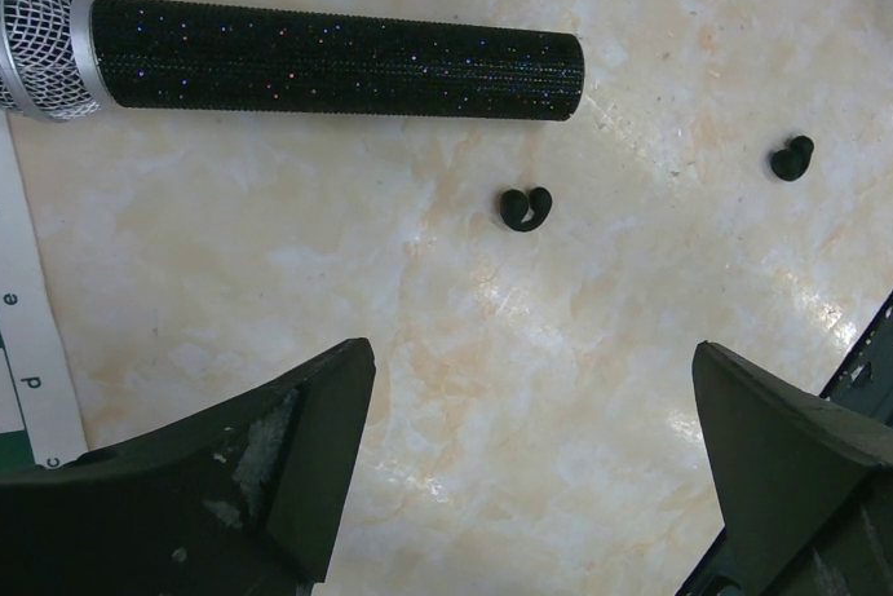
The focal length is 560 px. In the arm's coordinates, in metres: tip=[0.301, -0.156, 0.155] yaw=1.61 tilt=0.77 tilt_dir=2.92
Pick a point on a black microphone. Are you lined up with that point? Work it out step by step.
Black microphone: at (75, 52)
Going straight down, the gripper lands at: (461, 287)
Offset right in the picture: about -0.138 m
Offset up in the picture: about 0.092 m
Picture right, in the arm's axes = (cos(yaw), sin(yaw)) = (cos(1.61), sin(1.61)) = (-0.039, 0.999)
Picture up, in the arm's axes = (-sin(yaw), cos(yaw)) = (-0.999, -0.039)
Move = offset right * picture right + offset up * picture up = -0.138 * (-0.039, 0.999) + 0.092 * (-0.999, -0.039) = (-0.087, -0.141) m
Target = tip + move = (0.301, -0.156) + (-0.087, -0.141) = (0.214, -0.297) m
Length of the move = sqrt((-0.087)^2 + (-0.141)^2) = 0.166 m
Lined up (within 0.02 m)? 0.166 >= 0.02, so no
